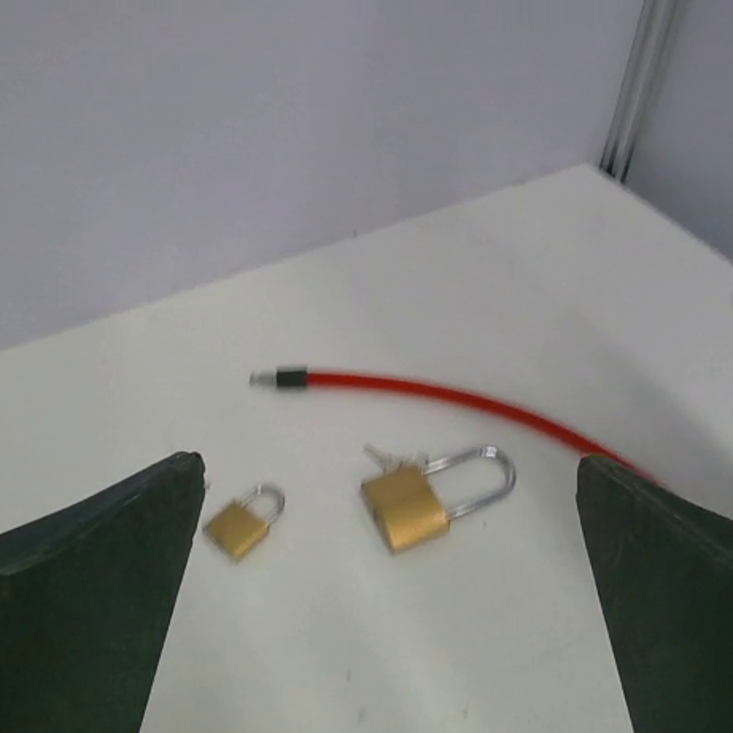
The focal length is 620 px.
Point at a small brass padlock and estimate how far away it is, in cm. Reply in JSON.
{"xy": [404, 504], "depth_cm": 43.8}
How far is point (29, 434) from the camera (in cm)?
49.8
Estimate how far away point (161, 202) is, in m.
0.54
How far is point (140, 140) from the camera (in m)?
0.50
